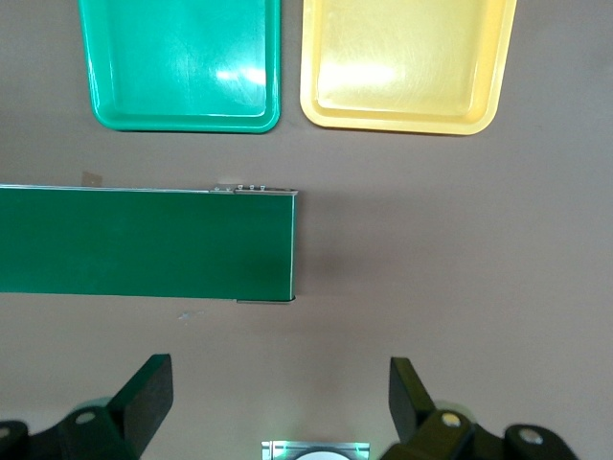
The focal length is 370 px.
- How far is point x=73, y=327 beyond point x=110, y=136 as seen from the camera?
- By about 3 inches.
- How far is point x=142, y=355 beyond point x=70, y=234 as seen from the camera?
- By about 5 inches.
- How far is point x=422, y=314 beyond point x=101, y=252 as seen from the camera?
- By about 4 inches.
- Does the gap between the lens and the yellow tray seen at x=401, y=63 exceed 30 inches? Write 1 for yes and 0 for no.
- 0
